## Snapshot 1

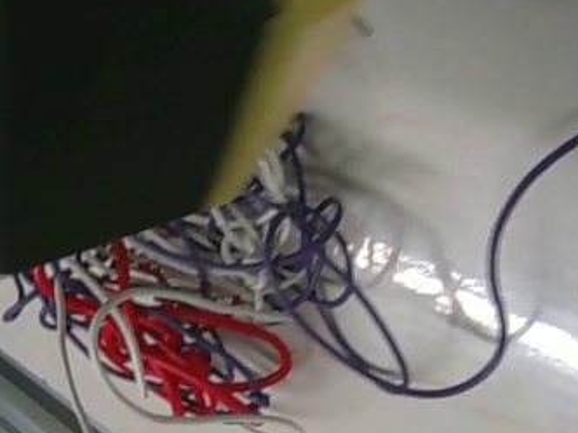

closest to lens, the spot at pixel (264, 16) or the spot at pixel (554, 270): the spot at pixel (264, 16)
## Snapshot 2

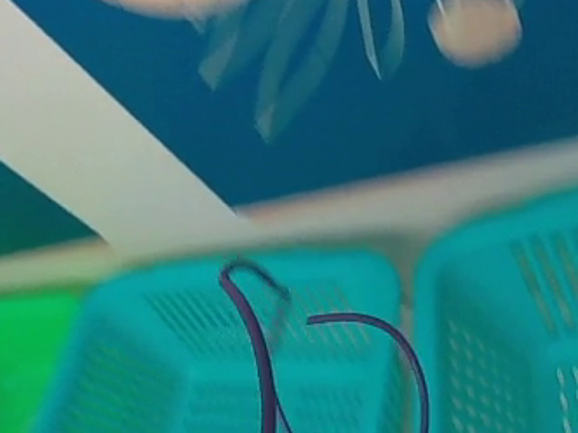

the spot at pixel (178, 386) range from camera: 54.6 cm
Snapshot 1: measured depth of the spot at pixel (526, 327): 15.3 cm
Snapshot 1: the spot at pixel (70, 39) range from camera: 7.3 cm
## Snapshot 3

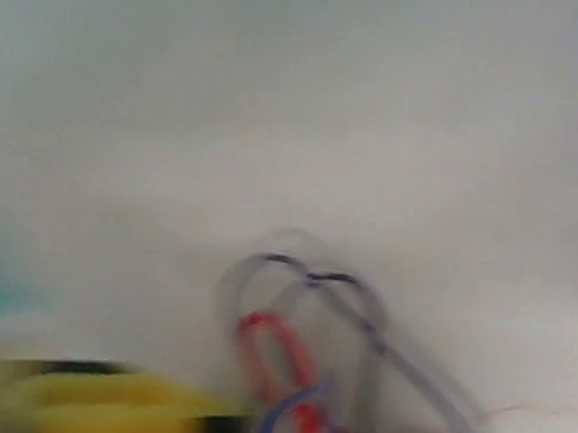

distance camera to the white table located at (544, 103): 16.5 cm
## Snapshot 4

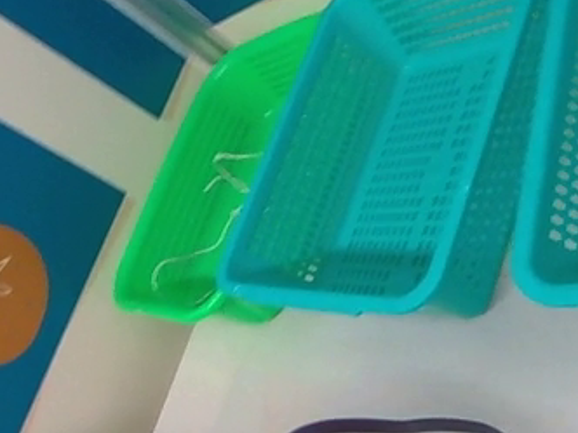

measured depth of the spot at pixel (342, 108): 71.6 cm
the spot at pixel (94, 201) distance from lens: 83.3 cm
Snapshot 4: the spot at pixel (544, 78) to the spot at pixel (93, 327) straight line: 58.5 cm
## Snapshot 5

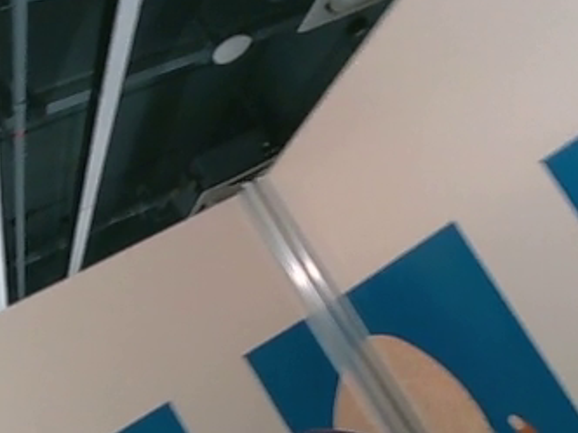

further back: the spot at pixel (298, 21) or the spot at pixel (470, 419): the spot at pixel (298, 21)
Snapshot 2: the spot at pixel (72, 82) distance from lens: 36.9 cm
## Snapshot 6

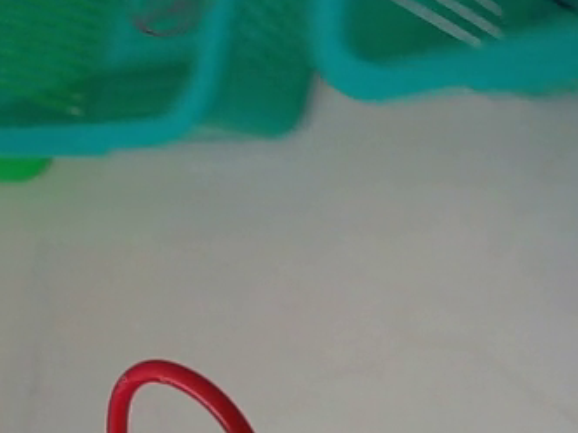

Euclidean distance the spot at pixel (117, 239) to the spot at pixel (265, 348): 15.7 cm
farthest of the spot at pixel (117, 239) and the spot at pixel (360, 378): the spot at pixel (117, 239)
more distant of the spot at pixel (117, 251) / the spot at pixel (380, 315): the spot at pixel (117, 251)
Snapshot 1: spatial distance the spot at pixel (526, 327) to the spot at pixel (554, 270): 1.5 cm
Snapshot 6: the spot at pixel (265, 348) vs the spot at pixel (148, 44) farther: the spot at pixel (148, 44)
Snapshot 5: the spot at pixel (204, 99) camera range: 449.4 cm
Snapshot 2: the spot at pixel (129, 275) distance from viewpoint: 50.2 cm
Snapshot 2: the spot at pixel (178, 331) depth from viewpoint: 52.2 cm
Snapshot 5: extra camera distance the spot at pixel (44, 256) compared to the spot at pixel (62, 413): 417.7 cm
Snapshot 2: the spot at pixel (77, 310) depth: 51.0 cm
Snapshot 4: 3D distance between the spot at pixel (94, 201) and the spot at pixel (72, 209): 3.1 cm
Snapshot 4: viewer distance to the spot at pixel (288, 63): 85.7 cm
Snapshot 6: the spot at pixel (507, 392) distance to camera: 27.7 cm
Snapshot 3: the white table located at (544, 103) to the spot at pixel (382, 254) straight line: 5.4 cm
